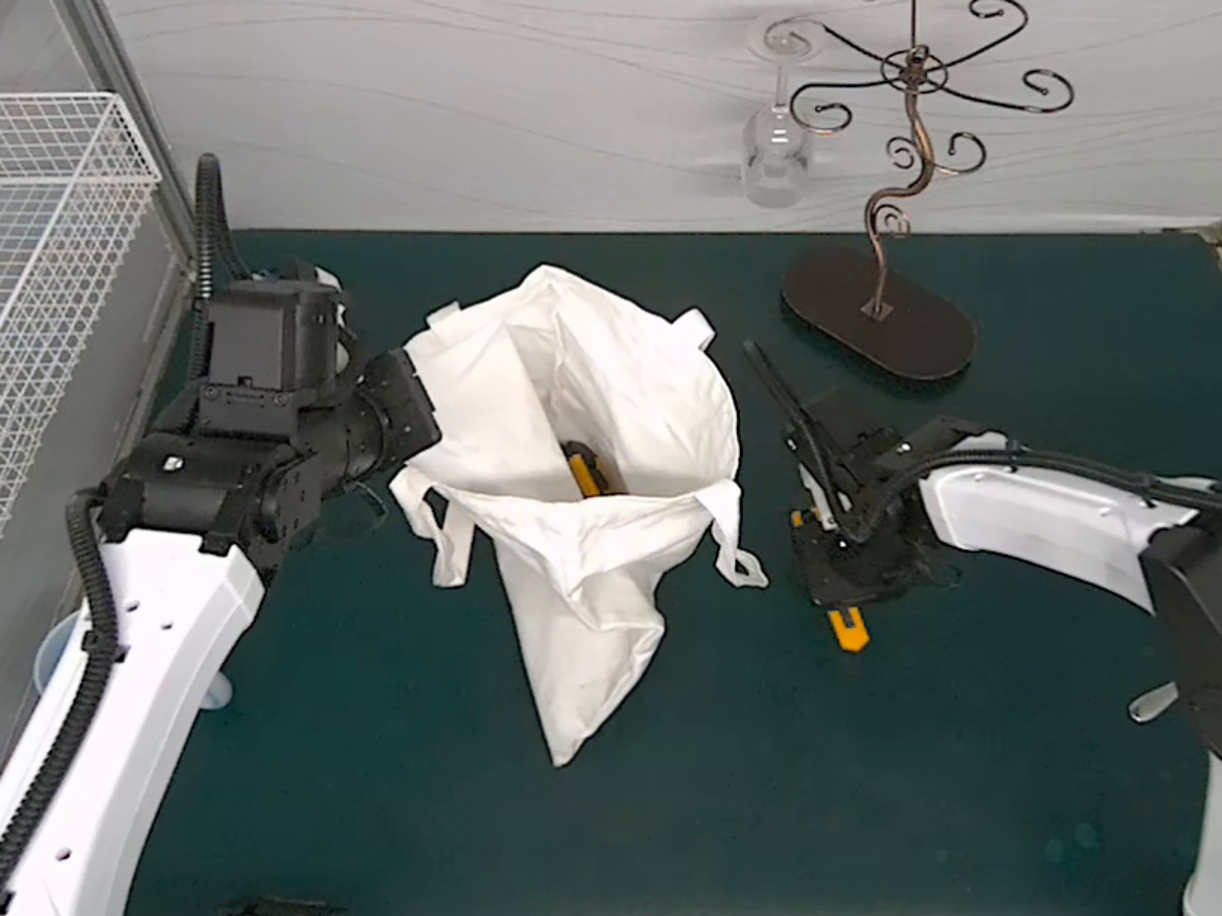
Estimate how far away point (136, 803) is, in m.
0.447
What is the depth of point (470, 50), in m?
1.094
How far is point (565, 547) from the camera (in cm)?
70.5
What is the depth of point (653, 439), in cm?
84.6
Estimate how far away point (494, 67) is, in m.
1.118
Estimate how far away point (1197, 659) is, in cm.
51.7
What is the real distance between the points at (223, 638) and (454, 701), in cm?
40.8
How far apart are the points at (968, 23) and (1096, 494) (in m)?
0.510
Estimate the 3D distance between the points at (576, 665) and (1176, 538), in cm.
49.0
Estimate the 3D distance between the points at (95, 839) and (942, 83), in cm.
78.0
